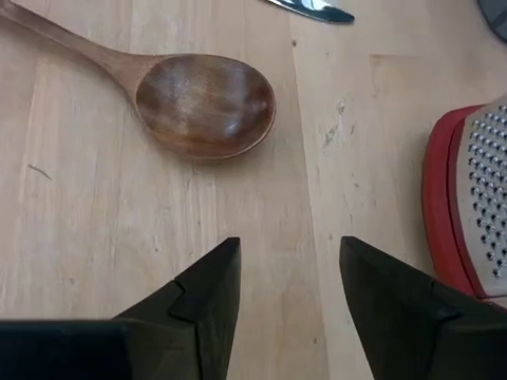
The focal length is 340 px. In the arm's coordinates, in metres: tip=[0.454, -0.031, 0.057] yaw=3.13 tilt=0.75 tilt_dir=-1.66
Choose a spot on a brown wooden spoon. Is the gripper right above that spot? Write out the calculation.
Brown wooden spoon: pixel (196, 103)
Going straight down, the gripper lands at: (270, 276)
Gap right in the image ≈ -0.038 m
Gap up in the image ≈ 0.077 m
Image right, in the arm's axes = (cos(yaw), sin(yaw)) = (cos(3.13), sin(3.13)) = (-1.000, 0.012)
Image up, in the arm's axes = (-sin(yaw), cos(yaw)) = (-0.012, -1.000)
Move = gap right × image right + gap up × image up = -0.038 × (-1.000, 0.012) + 0.077 × (-0.012, -1.000) = (0.037, -0.077) m
New position = tip + move = (0.454, -0.031) + (0.037, -0.077) = (0.491, -0.108) m
Distance to move = √(0.037² + (-0.077)²) = 0.085 m
Lined up (within 0.02 m)? 0.085 ≥ 0.02, so no
